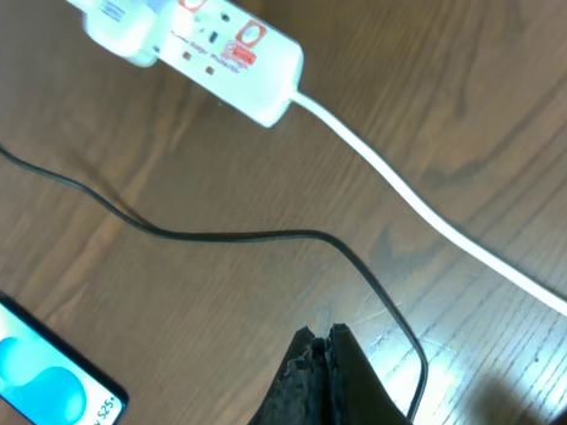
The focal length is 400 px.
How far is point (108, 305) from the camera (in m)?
0.342
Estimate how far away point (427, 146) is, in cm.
29.9
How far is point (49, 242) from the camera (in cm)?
34.8
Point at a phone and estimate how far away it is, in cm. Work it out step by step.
Location: (18, 358)
Opposite edges: (16, 408), (67, 344)
Apparent size = √((67 − 16)² + (408 − 344)²) = 82 px
Real size ≈ 7.3 cm
Distance from the camera = focal length × real size / apparent size = 400 × 7.3 / 82 = 35.6 cm
